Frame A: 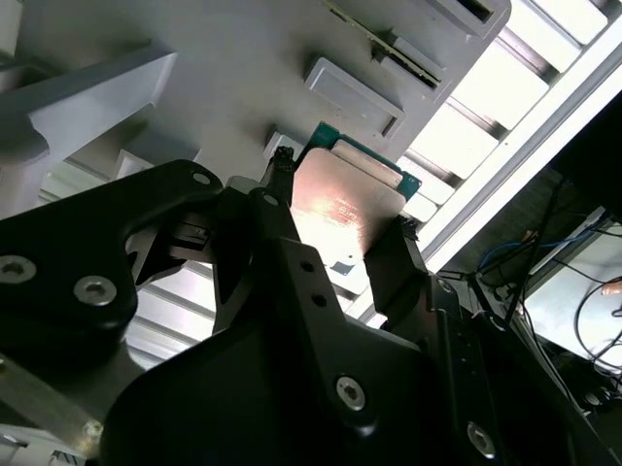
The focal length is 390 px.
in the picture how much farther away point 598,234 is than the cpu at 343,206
95.3 cm
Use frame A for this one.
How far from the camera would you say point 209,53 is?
21.0 cm
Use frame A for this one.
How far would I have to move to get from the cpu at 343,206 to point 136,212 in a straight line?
7.8 cm
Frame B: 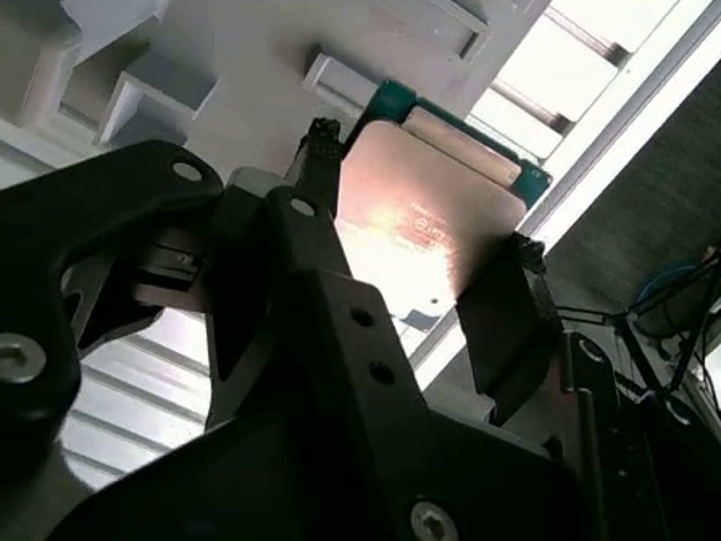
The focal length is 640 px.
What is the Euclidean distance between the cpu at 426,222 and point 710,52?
22.6 cm
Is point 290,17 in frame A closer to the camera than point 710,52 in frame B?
Yes
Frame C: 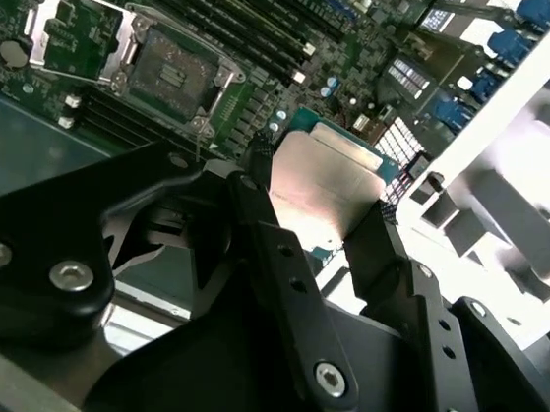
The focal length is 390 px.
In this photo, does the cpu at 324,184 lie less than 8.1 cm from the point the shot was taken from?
No
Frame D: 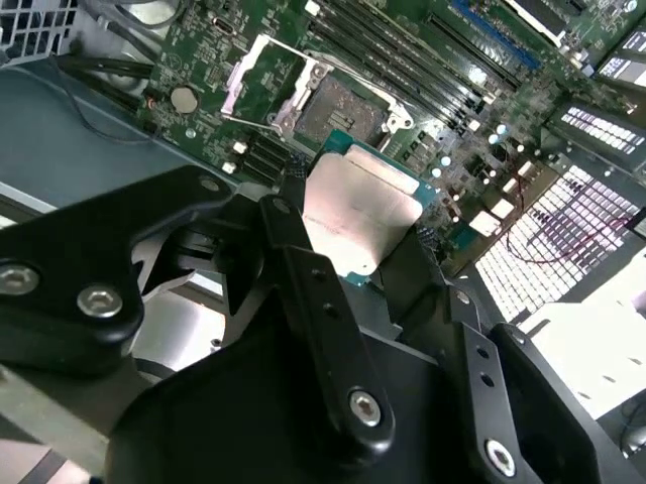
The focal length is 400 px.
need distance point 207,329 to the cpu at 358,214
32.1 cm
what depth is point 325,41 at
29.2 cm
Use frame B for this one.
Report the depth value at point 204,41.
28.6 cm
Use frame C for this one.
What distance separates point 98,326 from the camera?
6.6 cm
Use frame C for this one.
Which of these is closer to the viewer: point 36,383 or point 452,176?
Point 36,383
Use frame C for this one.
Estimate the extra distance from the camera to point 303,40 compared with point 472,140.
11.8 cm
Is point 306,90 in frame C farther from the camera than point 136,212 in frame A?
Yes
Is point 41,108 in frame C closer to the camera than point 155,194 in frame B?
No
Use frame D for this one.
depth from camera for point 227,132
32.8 cm
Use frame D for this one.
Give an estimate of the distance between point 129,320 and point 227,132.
28.7 cm
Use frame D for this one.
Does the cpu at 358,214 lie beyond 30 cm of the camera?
No
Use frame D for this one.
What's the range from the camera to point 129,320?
6.3 cm
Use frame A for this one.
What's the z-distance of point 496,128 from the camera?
23.8 cm
